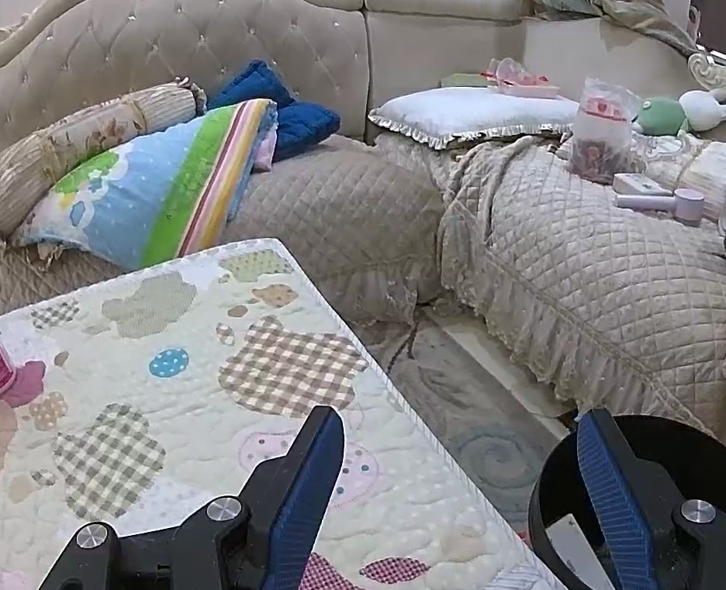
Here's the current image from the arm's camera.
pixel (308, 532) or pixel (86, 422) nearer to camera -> pixel (308, 532)
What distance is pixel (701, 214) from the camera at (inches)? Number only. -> 33.9
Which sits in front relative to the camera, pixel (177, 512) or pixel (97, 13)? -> pixel (177, 512)
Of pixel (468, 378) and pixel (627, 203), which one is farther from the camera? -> pixel (468, 378)
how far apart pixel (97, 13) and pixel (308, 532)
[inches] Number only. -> 67.1
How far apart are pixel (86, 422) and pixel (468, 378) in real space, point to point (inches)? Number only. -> 35.7
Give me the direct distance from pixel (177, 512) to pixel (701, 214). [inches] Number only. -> 43.3
